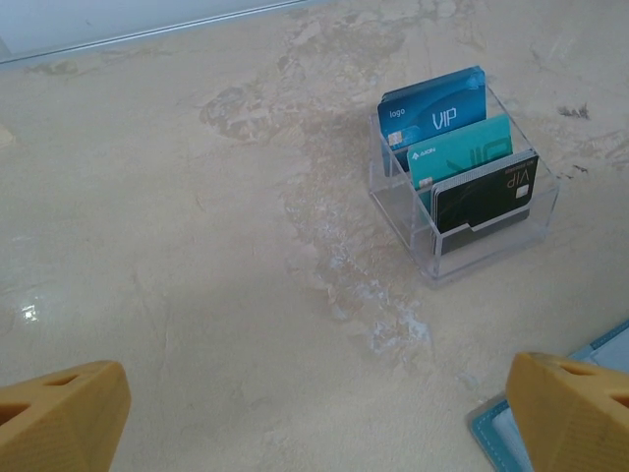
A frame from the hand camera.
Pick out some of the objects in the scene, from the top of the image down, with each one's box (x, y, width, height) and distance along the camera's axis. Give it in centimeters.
blue card: [377, 66, 109, 105]; 27.3 cm
clear acrylic card holder: [370, 88, 189, 198]; 28.6 cm
teal card: [407, 114, 106, 76]; 26.8 cm
black card: [435, 154, 104, 79]; 26.6 cm

